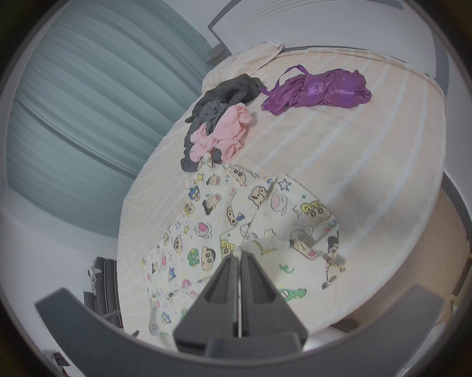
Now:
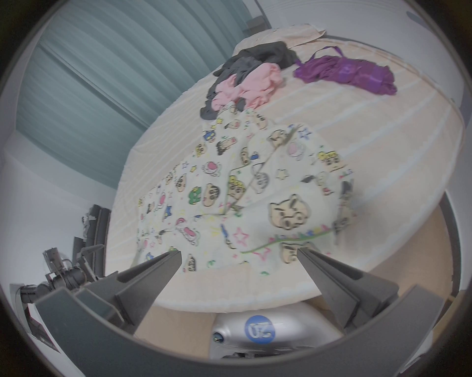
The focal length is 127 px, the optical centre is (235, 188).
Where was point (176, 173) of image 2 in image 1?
[171, 234]
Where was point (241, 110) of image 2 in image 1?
[219, 161]
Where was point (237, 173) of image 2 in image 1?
[228, 236]
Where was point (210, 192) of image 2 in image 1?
[207, 255]
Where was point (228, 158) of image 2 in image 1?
[216, 220]
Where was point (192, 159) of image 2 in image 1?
[183, 219]
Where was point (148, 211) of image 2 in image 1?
[153, 271]
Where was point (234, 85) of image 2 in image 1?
[207, 134]
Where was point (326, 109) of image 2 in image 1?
[302, 145]
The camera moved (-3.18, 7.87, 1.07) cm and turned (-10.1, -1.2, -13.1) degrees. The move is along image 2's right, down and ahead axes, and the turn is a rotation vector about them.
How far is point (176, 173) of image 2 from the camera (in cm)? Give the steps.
In image 1: (171, 234)
Lens distortion: too large to triangulate
Estimated depth ≈ 38.6 cm
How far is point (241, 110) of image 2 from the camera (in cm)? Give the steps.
In image 1: (219, 161)
Lens distortion: too large to triangulate
Estimated depth ≈ 34.1 cm
